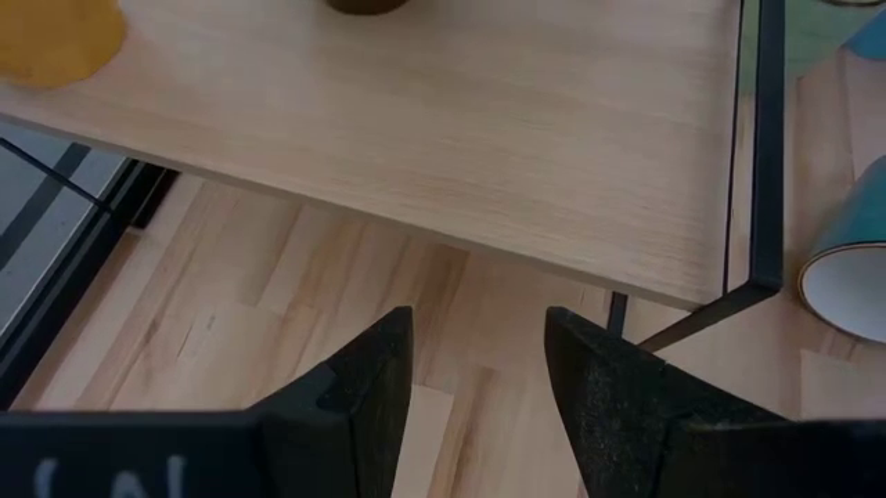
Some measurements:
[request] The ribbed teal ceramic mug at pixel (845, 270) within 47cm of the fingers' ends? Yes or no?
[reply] yes
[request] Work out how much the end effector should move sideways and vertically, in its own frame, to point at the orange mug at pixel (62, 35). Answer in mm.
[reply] 200mm to the left, 82mm up.
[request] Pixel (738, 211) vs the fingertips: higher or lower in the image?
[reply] Higher.
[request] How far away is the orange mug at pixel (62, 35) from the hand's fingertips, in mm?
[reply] 260mm.
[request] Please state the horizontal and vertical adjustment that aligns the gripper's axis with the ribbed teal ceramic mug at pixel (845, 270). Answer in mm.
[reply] 260mm to the right, 58mm down.
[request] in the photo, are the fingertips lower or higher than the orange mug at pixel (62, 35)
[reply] Lower.
